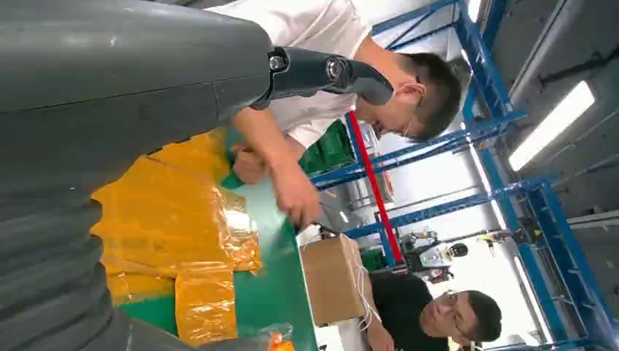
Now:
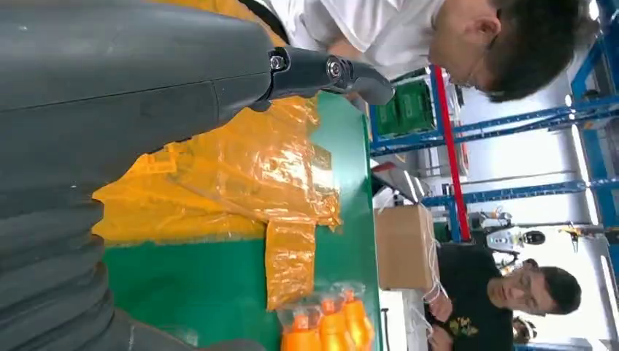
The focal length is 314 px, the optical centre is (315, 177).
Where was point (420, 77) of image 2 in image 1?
[337, 118]
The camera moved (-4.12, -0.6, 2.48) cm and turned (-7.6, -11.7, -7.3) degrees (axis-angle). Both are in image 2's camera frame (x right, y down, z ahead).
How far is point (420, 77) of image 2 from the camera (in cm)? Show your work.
Match in image 1: (337, 118)
Lens distortion: small
Without the rotation = (337, 118) rotated by (7.6, 11.7, 7.3) degrees = (416, 78)
Disparity in x = 416 - 420 = -4 px, too small to triangulate
Depth by eye ≈ 242.0 cm
